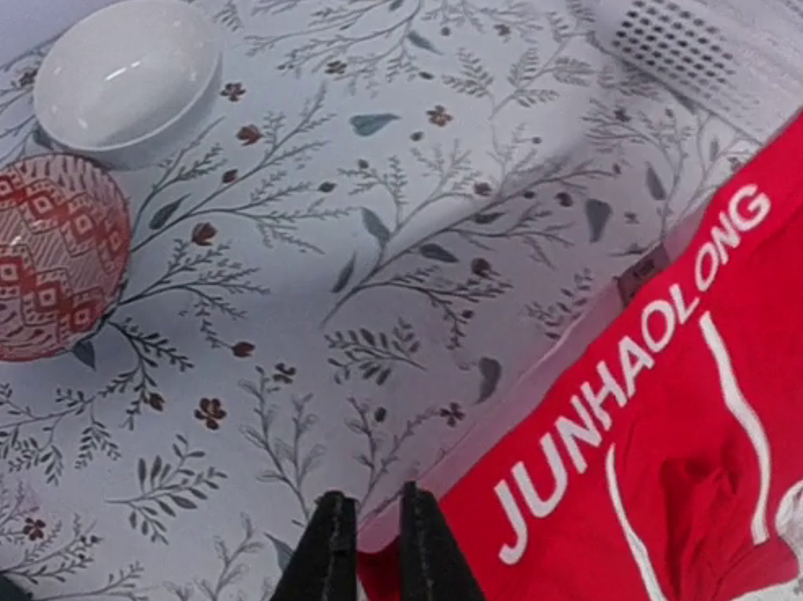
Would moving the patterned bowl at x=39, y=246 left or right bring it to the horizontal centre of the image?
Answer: Right.
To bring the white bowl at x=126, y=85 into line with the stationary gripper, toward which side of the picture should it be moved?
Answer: Right.
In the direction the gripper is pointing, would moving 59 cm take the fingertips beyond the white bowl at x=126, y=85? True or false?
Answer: True.
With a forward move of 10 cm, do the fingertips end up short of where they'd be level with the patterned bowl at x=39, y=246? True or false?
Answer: True.
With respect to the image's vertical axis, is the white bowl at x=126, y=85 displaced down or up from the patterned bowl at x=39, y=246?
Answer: Up.
